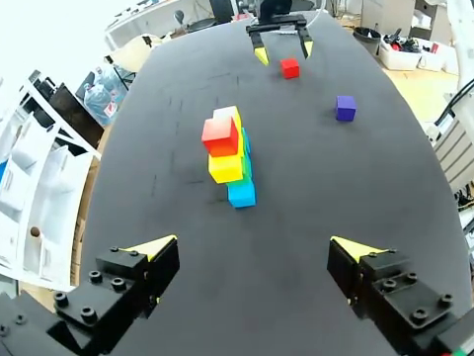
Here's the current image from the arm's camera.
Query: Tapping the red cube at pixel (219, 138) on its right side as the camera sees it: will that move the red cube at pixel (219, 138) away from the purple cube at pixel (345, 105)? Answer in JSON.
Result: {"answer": "yes"}
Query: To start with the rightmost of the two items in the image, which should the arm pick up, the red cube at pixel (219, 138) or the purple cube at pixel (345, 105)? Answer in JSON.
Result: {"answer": "the purple cube"}
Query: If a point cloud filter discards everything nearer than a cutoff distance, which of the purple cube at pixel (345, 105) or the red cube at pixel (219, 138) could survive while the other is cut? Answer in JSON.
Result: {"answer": "the purple cube"}
